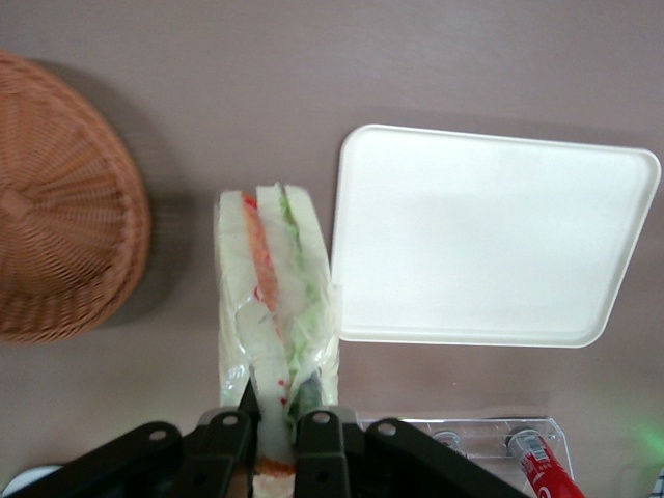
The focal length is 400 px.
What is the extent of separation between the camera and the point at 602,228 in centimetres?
49.8

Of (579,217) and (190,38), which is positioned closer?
(190,38)

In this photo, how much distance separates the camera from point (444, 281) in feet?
1.663

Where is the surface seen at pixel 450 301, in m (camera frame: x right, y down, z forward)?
(0.149, 0.061, 0.518)

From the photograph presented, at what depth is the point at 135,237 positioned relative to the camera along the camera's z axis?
1.341ft

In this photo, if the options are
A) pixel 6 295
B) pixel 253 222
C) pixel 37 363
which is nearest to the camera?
pixel 253 222

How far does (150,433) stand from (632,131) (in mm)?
558

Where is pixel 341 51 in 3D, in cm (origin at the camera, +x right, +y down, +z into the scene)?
(0.7, -20.7, 40.9)

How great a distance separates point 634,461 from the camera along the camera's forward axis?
25.53 inches

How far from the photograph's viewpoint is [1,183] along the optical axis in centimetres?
41.3

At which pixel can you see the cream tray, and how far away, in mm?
(488, 239), 491 mm

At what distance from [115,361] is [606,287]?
2.131ft

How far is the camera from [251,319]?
0.153 m

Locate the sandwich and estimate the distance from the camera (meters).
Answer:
[272, 302], 0.158 meters

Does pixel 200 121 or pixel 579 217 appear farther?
pixel 579 217

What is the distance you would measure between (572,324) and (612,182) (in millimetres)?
195

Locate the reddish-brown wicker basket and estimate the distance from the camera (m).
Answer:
(57, 208), 0.424 m

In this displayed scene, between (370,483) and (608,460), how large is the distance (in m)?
0.740

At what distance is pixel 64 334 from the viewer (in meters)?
0.432

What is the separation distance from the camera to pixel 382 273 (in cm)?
49.4
